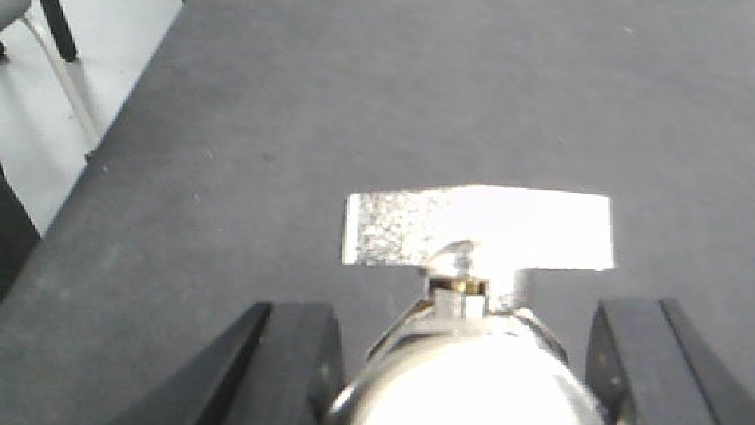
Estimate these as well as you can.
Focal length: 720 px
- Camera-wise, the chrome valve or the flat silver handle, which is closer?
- The chrome valve
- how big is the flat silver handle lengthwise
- Around 4.9 centimeters
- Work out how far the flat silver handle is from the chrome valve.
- Around 3.2 centimeters
